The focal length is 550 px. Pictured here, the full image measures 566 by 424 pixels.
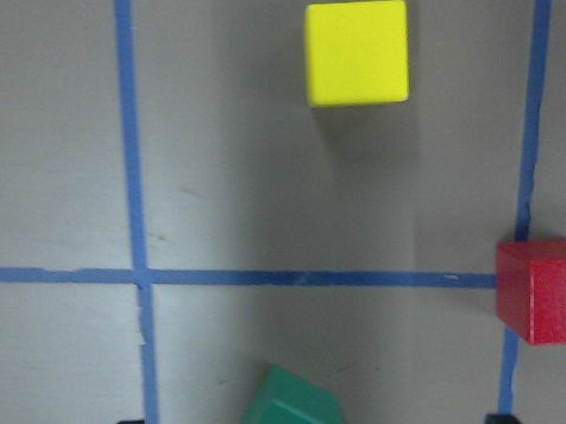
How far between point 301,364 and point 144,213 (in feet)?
0.467

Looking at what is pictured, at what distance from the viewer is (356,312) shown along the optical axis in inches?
14.06

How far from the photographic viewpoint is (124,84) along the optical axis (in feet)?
1.088

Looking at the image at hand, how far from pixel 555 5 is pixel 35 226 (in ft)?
1.116

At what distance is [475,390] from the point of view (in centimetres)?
36.7

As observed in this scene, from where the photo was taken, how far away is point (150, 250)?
0.349 meters

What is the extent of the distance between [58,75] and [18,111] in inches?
1.33

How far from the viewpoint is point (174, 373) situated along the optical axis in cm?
36.3

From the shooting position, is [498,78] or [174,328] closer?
[498,78]

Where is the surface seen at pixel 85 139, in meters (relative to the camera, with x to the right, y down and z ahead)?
(-0.121, -0.044, 0.337)

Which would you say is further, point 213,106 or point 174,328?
point 174,328

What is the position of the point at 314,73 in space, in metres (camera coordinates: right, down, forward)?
(0.016, -0.071, 0.284)

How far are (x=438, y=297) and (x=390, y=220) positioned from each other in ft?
0.198

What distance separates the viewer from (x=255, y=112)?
33.5 centimetres

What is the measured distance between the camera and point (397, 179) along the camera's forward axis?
34.3 cm

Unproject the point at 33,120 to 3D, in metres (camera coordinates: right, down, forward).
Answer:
(-0.152, -0.056, 0.335)

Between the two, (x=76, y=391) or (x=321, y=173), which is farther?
(x=76, y=391)

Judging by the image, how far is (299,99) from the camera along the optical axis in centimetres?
33.4

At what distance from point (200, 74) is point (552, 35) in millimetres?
207

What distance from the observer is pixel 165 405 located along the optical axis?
367 millimetres

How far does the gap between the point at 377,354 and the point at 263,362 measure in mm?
75
